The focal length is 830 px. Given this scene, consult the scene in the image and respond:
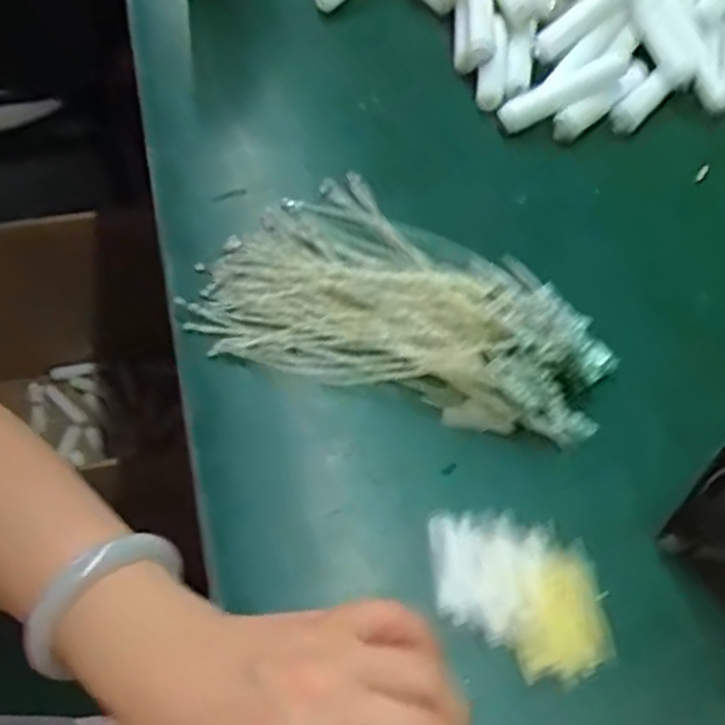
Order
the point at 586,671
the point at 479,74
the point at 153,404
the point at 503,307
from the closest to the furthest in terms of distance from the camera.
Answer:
1. the point at 586,671
2. the point at 503,307
3. the point at 479,74
4. the point at 153,404

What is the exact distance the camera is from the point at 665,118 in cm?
59.3

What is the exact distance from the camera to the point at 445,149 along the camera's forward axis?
57.3 centimetres

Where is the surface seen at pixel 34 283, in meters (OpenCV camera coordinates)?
(-0.492, -0.119, 1.244)

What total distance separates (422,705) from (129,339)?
3.867ft

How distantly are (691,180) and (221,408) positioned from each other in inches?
13.59

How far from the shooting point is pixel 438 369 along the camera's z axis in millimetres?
435

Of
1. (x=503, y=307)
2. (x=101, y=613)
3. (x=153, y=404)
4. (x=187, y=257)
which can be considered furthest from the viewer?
(x=153, y=404)

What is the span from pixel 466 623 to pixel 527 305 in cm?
16.2

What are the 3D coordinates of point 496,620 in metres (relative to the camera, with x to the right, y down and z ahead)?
(0.060, 0.115, 0.371)

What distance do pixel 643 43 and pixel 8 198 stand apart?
3.241 feet

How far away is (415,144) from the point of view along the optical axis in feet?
1.900

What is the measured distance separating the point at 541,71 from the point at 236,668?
47.6cm

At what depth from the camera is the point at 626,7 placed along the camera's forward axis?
615 millimetres

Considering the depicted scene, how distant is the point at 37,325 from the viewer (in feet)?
4.370

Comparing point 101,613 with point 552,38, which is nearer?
point 101,613

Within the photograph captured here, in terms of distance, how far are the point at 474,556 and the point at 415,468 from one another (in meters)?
0.053

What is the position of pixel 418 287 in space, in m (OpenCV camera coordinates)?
(0.030, -0.041, 0.456)

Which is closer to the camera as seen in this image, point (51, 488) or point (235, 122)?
point (51, 488)

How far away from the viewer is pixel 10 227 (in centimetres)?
114.9

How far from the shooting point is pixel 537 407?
0.421m

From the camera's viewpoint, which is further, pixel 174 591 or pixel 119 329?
pixel 119 329

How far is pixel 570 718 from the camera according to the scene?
348mm
